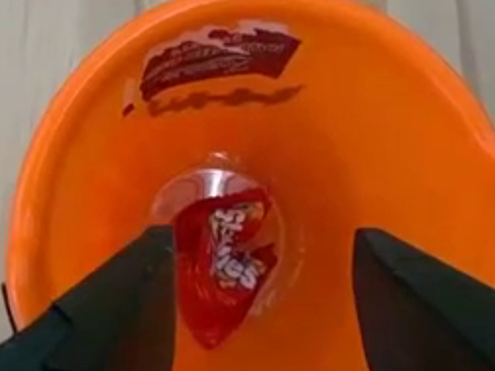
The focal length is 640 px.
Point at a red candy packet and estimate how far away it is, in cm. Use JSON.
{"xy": [224, 248], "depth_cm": 31.1}
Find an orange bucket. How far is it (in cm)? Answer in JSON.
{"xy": [264, 75], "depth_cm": 26.3}
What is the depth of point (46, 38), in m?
0.332
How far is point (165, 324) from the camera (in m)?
0.090
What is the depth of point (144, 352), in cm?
7.6
